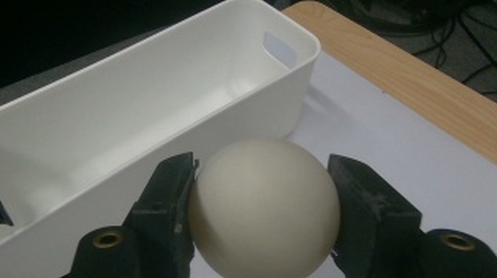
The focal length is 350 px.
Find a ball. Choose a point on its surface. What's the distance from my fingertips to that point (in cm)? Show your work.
Where the fingertips would meet: at (253, 183), depth ≈ 11.2 cm
Ball: at (263, 215), depth ≈ 7.9 cm
Forward = object depth − fingertip depth = 7.9 − 11.2 = -3.3 cm
Right of the fingertips ≈ 0.0 cm
Down from the fingertips ≈ 0.5 cm
Distance = √(forward² + right² + down²) = √((-3.3)² + 0.0² + 0.5²) = 3.3 cm
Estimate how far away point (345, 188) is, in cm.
8.6
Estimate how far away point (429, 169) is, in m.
0.30
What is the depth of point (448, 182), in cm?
28.9
